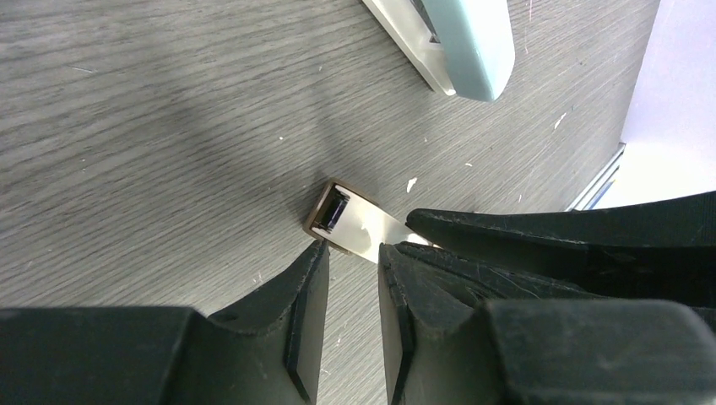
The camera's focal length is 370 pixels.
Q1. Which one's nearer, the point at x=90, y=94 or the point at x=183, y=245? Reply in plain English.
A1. Should be the point at x=90, y=94.

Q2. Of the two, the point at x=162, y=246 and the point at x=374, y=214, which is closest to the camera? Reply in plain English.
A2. The point at x=162, y=246 is the nearer one.

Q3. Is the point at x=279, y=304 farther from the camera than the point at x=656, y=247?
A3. no

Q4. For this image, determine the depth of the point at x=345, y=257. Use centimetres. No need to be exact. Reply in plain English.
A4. Close to 20cm.

